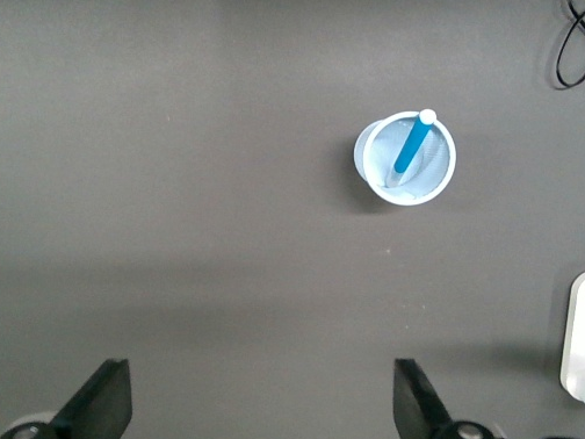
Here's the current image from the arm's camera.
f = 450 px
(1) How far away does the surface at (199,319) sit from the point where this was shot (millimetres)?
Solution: 576
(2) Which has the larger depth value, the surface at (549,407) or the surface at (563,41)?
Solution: surface at (549,407)
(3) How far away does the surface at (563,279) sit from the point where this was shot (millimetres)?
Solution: 552
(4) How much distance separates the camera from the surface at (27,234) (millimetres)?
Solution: 560
